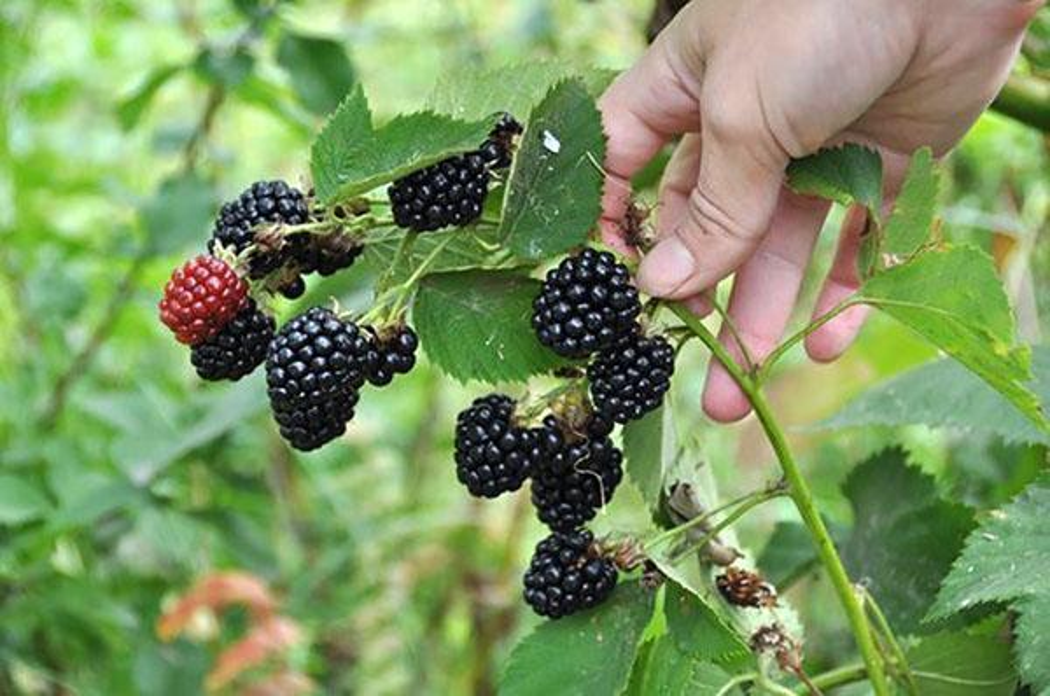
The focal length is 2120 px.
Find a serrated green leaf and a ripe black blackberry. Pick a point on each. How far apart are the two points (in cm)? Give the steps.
Serrated green leaf: pixel (959, 317), depth ≈ 42.7 cm
Ripe black blackberry: pixel (315, 376), depth ≈ 43.1 cm
Gap across the image ≈ 13.0 cm
Depth gap = 43.1 - 42.7 = 0.4 cm
Distance = √(gap across the image² + depth gap²) = √(13.0² + 0.4²) = 13.0 cm
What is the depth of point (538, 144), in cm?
45.7
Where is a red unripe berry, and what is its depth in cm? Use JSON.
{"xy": [202, 299], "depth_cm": 44.5}
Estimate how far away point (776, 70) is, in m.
0.476
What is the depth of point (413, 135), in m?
0.437
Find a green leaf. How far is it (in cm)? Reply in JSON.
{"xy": [508, 88], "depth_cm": 48.0}
